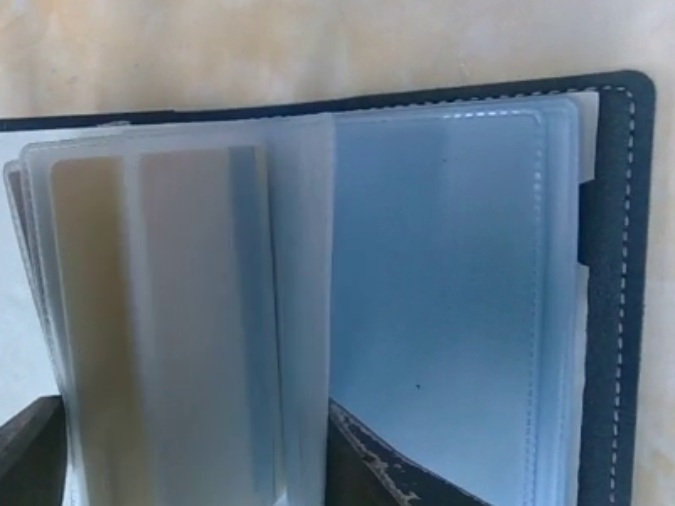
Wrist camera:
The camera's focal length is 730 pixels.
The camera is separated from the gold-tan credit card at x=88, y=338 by 12.6 cm.
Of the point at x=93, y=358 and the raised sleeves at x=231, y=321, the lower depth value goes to the point at x=93, y=358.
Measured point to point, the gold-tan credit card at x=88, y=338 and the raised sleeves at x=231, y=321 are 3.2 cm apart.
